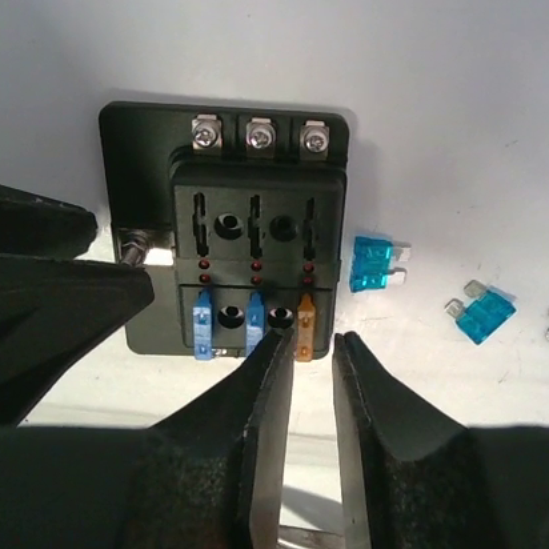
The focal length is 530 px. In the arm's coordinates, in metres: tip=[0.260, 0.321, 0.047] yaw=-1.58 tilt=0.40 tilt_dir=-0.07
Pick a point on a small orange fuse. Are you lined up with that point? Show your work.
Small orange fuse: pixel (305, 308)
Going straight down, the gripper lands at: (302, 326)
Error right in the picture ≈ 0.001 m
Error up in the picture ≈ 0.007 m
Picture right, in the arm's axes = (cos(yaw), sin(yaw)) = (cos(-1.58), sin(-1.58)) = (-0.009, -1.000)
Picture up, in the arm's axes = (-sin(yaw), cos(yaw)) = (1.000, -0.009)
Move = error right * picture right + error up * picture up = 0.001 * (-0.009, -1.000) + 0.007 * (1.000, -0.009) = (0.007, -0.001) m
Goal = tip + move = (0.260, 0.321) + (0.007, -0.001) = (0.267, 0.320) m
Distance to move = sqrt(0.007^2 + (-0.001)^2) = 0.007 m
Lined up (within 0.02 m)? 0.007 < 0.02, so yes
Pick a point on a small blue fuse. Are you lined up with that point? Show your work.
Small blue fuse: pixel (373, 273)
Going straight down, the gripper lands at: (302, 326)
Error right in the picture ≈ 0.023 m
Error up in the picture ≈ 0.007 m
Picture right, in the arm's axes = (cos(yaw), sin(yaw)) = (cos(-1.58), sin(-1.58)) = (-0.009, -1.000)
Picture up, in the arm's axes = (-sin(yaw), cos(yaw)) = (1.000, -0.009)
Move = error right * picture right + error up * picture up = 0.023 * (-0.009, -1.000) + 0.007 * (1.000, -0.009) = (0.007, -0.023) m
Goal = tip + move = (0.260, 0.321) + (0.007, -0.023) = (0.267, 0.298) m
Distance to move = sqrt(0.007^2 + (-0.023)^2) = 0.024 m
Lined up (within 0.02 m)? 0.024 >= 0.02, so no
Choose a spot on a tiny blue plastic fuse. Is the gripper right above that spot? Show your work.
Tiny blue plastic fuse: pixel (201, 313)
Going straight down, the gripper lands at: (302, 326)
Error right in the picture ≈ -0.028 m
Error up in the picture ≈ 0.009 m
Picture right, in the arm's axes = (cos(yaw), sin(yaw)) = (cos(-1.58), sin(-1.58)) = (-0.009, -1.000)
Picture up, in the arm's axes = (-sin(yaw), cos(yaw)) = (1.000, -0.009)
Move = error right * picture right + error up * picture up = -0.028 * (-0.009, -1.000) + 0.009 * (1.000, -0.009) = (0.009, 0.028) m
Goal = tip + move = (0.260, 0.321) + (0.009, 0.028) = (0.269, 0.349) m
Distance to move = sqrt(0.009^2 + 0.028^2) = 0.029 m
Lined up (within 0.02 m)? 0.029 >= 0.02, so no
